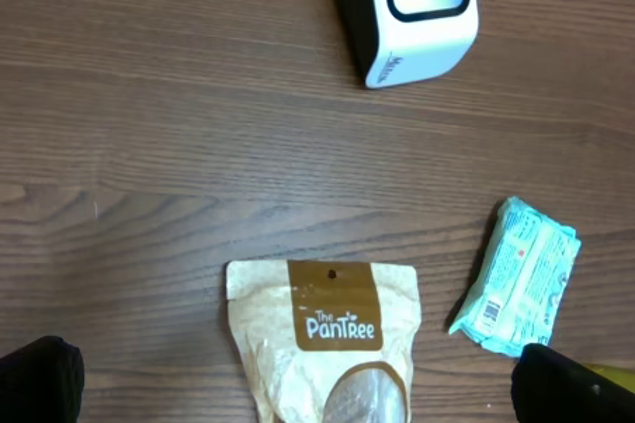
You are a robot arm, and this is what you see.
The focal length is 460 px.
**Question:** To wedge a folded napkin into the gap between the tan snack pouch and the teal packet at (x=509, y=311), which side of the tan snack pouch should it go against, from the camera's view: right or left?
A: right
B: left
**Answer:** A

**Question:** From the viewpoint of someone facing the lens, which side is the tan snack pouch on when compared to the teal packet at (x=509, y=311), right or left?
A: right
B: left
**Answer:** A

